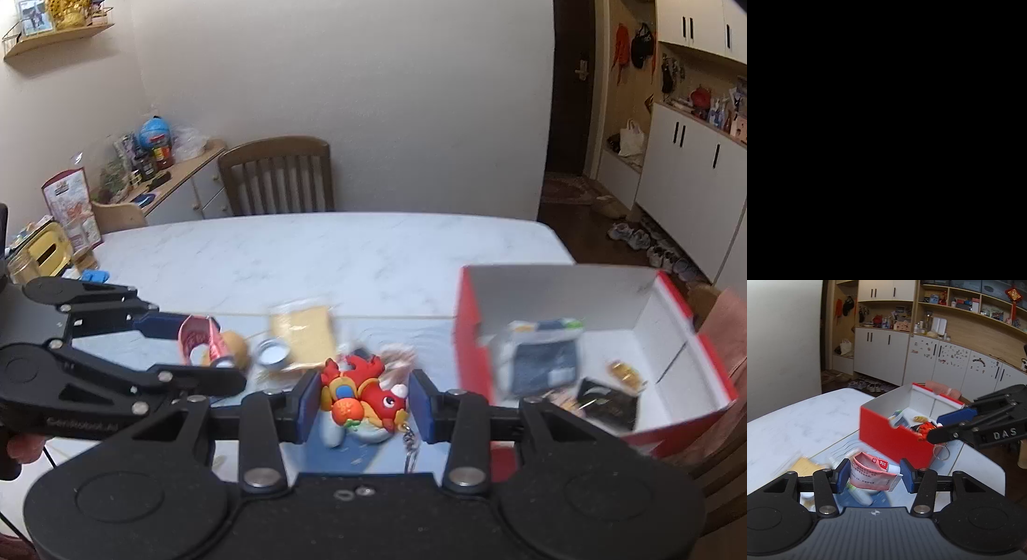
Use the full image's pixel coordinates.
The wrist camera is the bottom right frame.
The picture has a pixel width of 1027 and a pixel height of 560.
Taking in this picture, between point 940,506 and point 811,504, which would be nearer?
point 811,504

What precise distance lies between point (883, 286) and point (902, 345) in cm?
97.7

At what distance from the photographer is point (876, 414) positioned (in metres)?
0.368

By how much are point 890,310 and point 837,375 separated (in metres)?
1.500

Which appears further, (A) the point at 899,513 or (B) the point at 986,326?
(B) the point at 986,326

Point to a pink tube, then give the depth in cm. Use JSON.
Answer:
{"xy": [873, 475], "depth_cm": 13.0}

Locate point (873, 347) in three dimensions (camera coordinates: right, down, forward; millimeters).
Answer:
(-195, -1108, 2298)

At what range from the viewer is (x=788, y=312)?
820mm

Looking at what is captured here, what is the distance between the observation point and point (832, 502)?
2.51 inches

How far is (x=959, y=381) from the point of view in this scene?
1782mm

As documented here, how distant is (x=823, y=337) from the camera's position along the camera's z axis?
2680 millimetres

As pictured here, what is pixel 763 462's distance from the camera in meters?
0.313

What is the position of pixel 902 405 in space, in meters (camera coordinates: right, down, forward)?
(0.055, -0.053, 0.587)

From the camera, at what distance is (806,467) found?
1.019 ft

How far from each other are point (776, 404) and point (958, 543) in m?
1.382

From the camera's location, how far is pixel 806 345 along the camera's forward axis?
3.593 ft

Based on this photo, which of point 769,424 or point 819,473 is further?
point 769,424

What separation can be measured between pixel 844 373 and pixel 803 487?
3.032 m

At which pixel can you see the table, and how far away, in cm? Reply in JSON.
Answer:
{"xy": [768, 435], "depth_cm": 39.6}
